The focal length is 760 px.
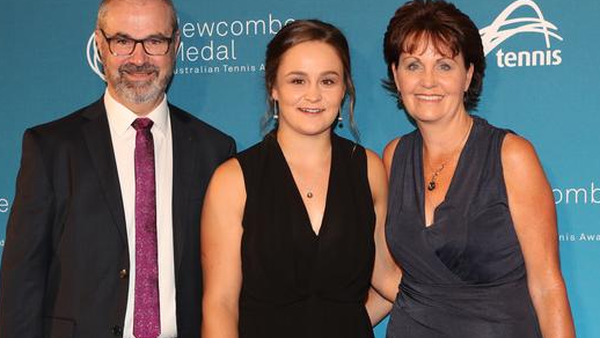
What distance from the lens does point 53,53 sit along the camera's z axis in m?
3.37

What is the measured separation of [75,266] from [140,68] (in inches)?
26.3

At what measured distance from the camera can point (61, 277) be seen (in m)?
2.44

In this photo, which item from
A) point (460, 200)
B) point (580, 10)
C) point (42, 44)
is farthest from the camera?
point (42, 44)

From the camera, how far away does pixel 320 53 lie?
2441mm

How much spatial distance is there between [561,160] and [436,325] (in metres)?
0.93

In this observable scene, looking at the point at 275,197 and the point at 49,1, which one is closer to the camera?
the point at 275,197

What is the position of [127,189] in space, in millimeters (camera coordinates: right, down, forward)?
(-556, 66, 2476)

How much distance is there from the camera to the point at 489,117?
297cm

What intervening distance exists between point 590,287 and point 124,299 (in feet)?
5.73

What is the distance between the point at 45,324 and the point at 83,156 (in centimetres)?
55

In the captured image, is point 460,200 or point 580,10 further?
point 580,10

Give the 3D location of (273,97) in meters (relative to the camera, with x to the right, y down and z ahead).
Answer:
(-0.09, -0.24, 2.54)

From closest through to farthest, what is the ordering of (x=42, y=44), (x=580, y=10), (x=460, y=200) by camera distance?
(x=460, y=200) < (x=580, y=10) < (x=42, y=44)

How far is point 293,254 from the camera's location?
244 centimetres

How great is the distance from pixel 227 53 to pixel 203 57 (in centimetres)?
11

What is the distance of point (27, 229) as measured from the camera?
2330 millimetres

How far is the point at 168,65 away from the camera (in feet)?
8.37

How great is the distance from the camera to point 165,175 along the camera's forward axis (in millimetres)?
2552

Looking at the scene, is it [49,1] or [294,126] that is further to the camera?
[49,1]

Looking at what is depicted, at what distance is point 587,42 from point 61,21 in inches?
85.8

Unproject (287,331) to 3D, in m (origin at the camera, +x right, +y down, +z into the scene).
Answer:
(-0.04, 0.52, 2.44)

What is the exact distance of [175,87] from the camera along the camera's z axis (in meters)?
3.28
